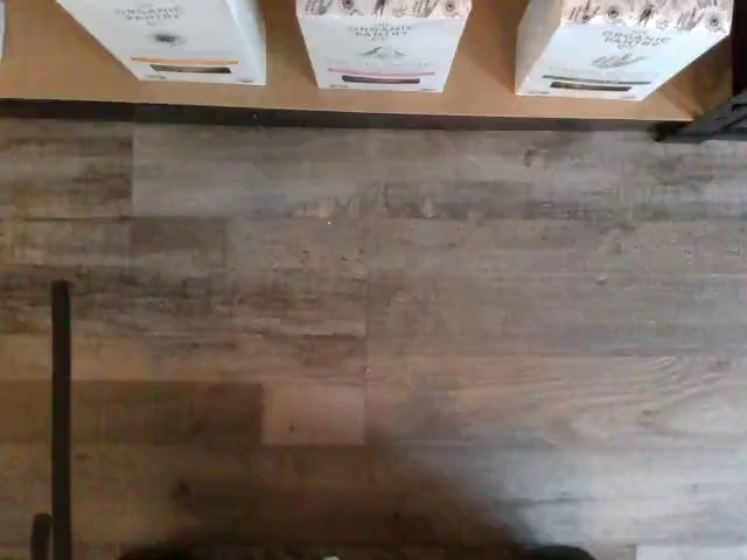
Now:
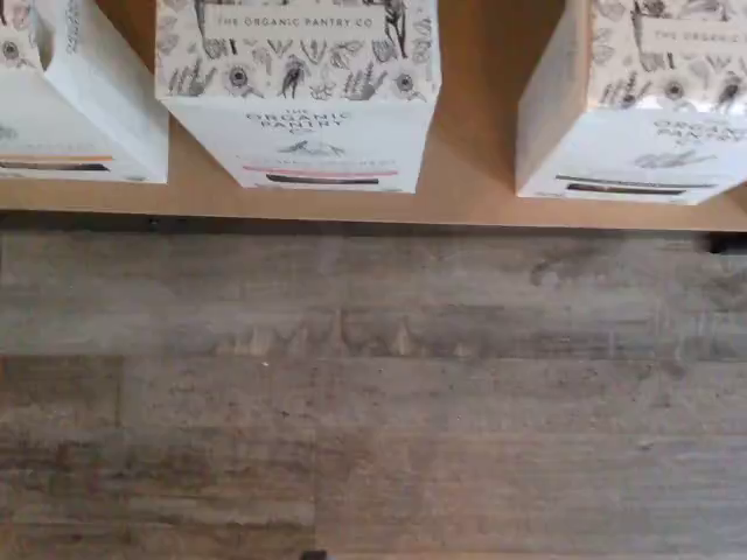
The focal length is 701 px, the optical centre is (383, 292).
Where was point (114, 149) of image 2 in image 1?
[244, 55]
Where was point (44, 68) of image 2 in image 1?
out of view
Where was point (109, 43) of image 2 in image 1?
out of view
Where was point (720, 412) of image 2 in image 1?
[658, 257]
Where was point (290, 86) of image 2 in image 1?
[379, 8]
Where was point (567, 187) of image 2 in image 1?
[551, 85]
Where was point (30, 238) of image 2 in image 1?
[154, 129]
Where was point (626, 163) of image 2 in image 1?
[588, 64]
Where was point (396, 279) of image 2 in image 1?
[424, 161]
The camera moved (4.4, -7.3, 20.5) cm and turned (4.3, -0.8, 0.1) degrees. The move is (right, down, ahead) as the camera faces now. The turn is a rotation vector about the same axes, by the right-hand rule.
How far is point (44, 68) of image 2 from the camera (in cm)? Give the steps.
Same point in image 1: out of view, so can't triangulate
Depth: about 30.6 cm
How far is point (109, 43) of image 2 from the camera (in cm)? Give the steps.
Same point in image 1: out of view, so can't triangulate
Depth: about 37.1 cm
